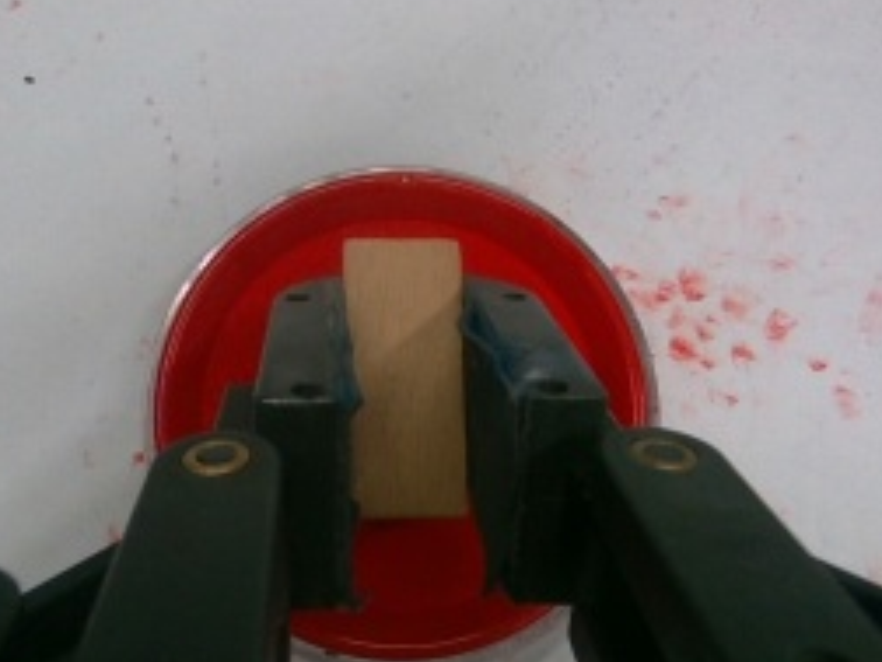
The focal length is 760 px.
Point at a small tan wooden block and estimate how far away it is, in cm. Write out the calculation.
Pixel: (404, 274)
Endpoints: (401, 238), (409, 515)
Span in the image = sqrt((409 - 401)^2 + (515 - 238)^2) = 277 px
Physical span: about 3.8 cm
Depth = focal length * physical span / span in the image = 760 * 3.8 / 277 = 10.4 cm
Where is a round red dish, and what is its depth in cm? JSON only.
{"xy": [428, 618], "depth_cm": 11.3}
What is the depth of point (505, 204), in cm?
12.1
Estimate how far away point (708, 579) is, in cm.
6.1
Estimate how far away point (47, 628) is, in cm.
6.9
